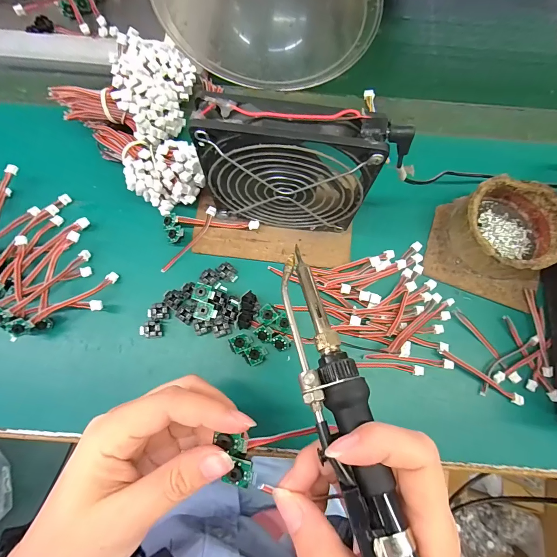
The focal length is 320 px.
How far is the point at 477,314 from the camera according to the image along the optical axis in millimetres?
288

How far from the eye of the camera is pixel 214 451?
151mm

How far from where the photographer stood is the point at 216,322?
0.27 metres

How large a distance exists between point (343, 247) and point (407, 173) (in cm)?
8.2

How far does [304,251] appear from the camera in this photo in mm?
294

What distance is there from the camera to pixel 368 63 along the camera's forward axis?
0.35 meters

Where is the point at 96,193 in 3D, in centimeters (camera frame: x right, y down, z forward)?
(-17.6, -8.2, 31.1)

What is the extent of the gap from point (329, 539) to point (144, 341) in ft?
0.66

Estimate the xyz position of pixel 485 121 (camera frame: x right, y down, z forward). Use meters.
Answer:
(0.216, -0.163, 0.336)

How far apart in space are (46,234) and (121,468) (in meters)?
0.23

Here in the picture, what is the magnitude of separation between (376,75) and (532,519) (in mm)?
1092

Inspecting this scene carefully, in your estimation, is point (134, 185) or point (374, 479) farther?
point (134, 185)

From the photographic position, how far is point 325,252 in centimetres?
29.6

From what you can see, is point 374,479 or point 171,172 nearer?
point 374,479

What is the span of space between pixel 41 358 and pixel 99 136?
204 mm

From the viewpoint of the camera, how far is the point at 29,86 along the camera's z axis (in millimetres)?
339

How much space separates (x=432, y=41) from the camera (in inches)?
14.47

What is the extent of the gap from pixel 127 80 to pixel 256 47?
0.13 meters

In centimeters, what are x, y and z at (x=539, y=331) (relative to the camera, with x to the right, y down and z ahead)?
(22.5, 4.6, 27.7)

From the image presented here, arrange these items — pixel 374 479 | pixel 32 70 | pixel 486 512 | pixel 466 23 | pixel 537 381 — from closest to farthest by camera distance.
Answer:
1. pixel 374 479
2. pixel 537 381
3. pixel 32 70
4. pixel 466 23
5. pixel 486 512

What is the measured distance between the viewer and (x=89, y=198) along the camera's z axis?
30.9cm

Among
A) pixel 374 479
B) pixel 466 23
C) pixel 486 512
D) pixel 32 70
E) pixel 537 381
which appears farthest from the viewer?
pixel 486 512

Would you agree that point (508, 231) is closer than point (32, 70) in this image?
Yes
